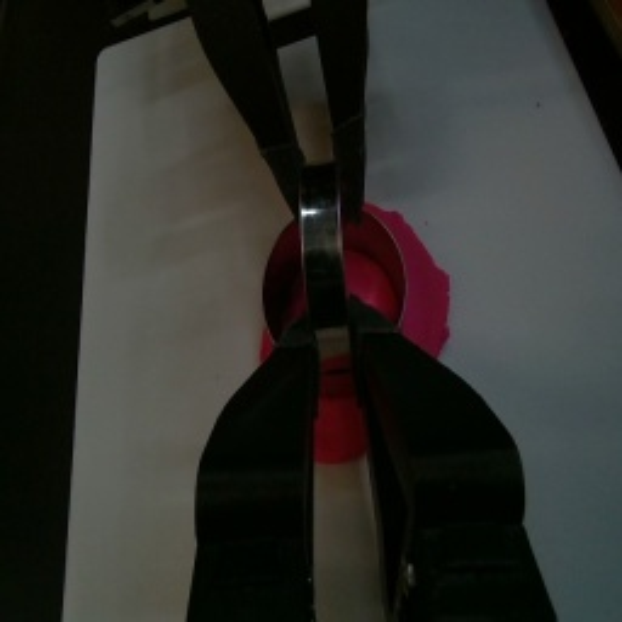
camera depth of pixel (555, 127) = 17.8 cm
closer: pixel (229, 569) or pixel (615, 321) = pixel (229, 569)
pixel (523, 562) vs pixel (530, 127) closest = pixel (523, 562)
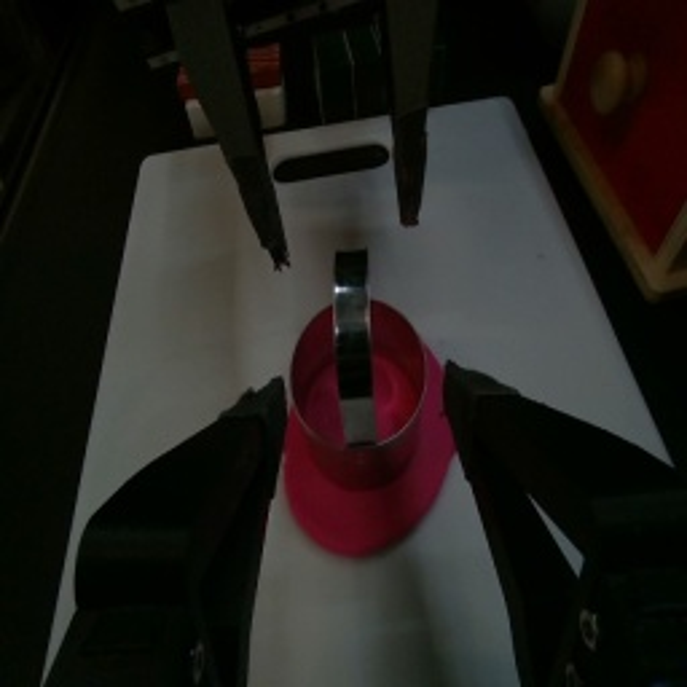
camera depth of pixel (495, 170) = 29.5 cm
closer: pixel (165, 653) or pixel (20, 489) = pixel (165, 653)
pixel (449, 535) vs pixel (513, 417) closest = pixel (513, 417)
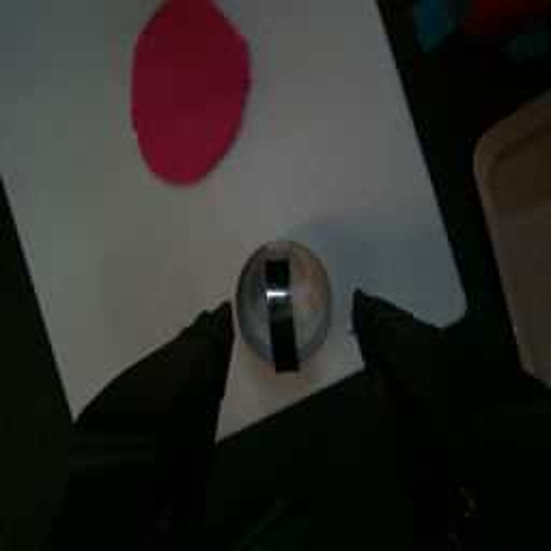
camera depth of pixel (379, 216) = 21.9 cm
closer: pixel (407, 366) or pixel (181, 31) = pixel (407, 366)
